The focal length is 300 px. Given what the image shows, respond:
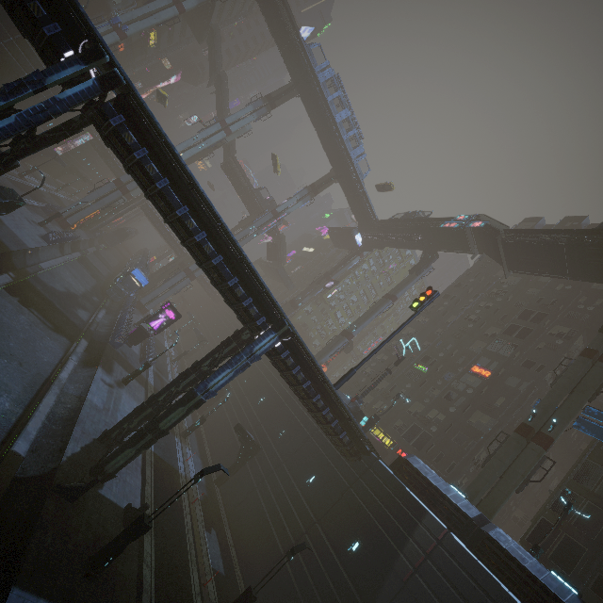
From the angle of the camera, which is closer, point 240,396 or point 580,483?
point 580,483

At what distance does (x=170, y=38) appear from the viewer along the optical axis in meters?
61.8

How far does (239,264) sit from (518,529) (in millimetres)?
50783

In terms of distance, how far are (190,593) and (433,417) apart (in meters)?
26.9

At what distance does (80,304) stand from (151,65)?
78.1 meters

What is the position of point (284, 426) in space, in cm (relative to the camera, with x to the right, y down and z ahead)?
(-169, 1213, 2930)

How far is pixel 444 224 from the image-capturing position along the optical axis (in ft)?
134

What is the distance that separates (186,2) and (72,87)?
4429 centimetres

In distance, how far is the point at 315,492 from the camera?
2244cm

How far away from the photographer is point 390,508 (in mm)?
18953

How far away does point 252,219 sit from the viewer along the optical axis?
6241cm

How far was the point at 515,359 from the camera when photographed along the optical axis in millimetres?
34812

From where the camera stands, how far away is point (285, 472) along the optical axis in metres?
24.8

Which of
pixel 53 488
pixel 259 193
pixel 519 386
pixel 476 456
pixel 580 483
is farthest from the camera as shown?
pixel 259 193

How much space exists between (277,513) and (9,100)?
2699 centimetres

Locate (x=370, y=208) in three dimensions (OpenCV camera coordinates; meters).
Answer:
(12.58, -16.86, 54.78)

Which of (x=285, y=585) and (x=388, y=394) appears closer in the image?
(x=285, y=585)

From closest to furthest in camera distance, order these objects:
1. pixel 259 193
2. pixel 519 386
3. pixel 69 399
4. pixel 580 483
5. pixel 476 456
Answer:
pixel 69 399 → pixel 580 483 → pixel 476 456 → pixel 519 386 → pixel 259 193

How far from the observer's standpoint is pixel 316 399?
19.2m

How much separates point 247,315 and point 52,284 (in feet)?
79.7

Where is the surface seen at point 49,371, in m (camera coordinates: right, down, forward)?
(-16.08, 4.48, 19.23)

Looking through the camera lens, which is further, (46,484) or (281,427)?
(281,427)

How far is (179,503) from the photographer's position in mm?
19625
